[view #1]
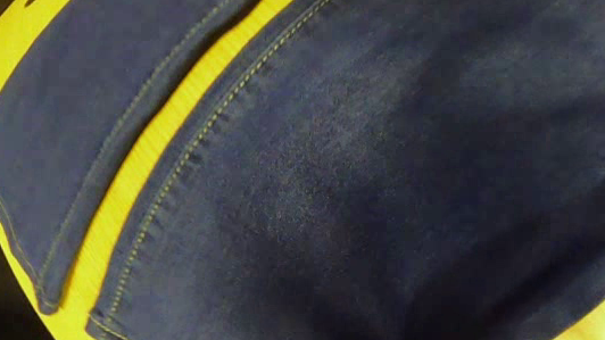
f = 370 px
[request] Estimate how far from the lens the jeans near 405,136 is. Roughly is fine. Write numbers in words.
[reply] one hundred seventeen millimetres
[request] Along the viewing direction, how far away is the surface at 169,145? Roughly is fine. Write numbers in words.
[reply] one hundred forty-five millimetres
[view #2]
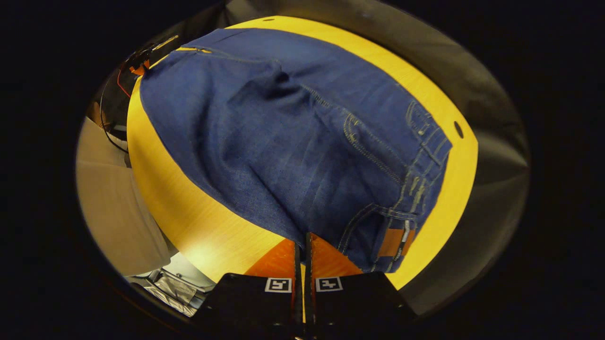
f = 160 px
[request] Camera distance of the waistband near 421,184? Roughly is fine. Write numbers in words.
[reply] one hundred forty-seven millimetres
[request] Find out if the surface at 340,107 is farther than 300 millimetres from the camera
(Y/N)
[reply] N
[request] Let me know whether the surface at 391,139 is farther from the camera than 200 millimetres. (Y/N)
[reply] N
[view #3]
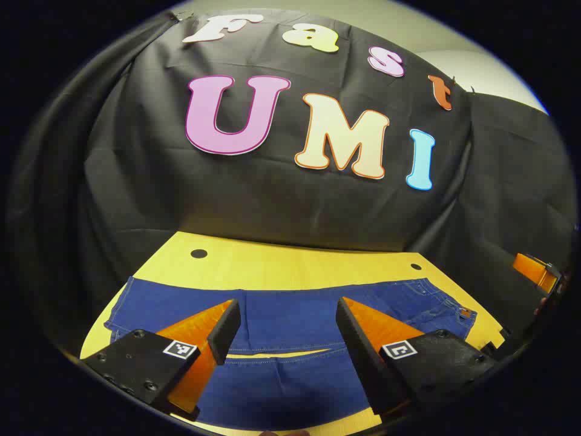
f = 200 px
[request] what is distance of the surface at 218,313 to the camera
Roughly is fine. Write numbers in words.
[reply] one hundred ten millimetres
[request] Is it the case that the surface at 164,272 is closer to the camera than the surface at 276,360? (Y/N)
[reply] N
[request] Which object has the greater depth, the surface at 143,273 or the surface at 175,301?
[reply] the surface at 143,273
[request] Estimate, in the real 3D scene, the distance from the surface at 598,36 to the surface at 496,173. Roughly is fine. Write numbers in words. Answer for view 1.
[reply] seventy-eight millimetres
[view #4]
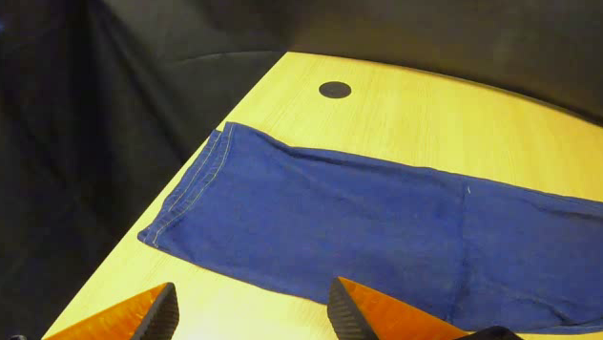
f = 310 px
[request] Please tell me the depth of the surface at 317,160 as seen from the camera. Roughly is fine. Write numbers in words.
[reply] three hundred twelve millimetres
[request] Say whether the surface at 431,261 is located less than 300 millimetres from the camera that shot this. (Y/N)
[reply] Y
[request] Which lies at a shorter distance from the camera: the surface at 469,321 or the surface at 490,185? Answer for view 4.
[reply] the surface at 469,321
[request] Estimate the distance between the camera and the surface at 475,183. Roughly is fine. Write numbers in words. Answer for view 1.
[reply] one hundred eight millimetres
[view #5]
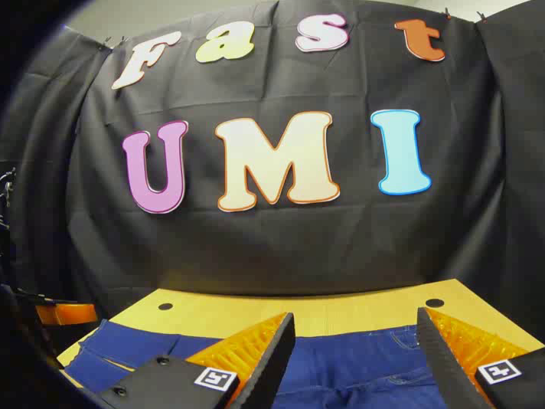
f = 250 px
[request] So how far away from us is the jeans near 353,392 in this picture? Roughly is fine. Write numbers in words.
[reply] two hundred eighty-four millimetres
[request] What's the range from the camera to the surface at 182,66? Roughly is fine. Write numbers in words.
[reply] seven hundred twenty-two millimetres
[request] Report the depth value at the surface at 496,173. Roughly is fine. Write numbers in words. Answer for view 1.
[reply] one hundred six millimetres
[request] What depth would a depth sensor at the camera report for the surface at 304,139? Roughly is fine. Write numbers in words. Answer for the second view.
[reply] one hundred fifty-one millimetres
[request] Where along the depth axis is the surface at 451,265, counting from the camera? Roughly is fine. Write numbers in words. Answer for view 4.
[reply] two hundred twenty-seven millimetres
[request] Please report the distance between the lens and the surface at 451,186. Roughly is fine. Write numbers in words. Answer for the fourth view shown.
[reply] two hundred eighty-five millimetres
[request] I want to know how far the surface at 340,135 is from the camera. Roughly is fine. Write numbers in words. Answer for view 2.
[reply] one hundred fifty-two millimetres
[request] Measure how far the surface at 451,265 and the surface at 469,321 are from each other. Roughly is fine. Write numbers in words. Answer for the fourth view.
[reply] fifty-nine millimetres
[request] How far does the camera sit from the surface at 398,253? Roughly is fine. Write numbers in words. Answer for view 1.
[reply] one hundred fifteen millimetres
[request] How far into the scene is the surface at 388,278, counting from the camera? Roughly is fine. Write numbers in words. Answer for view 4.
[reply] two hundred twenty millimetres
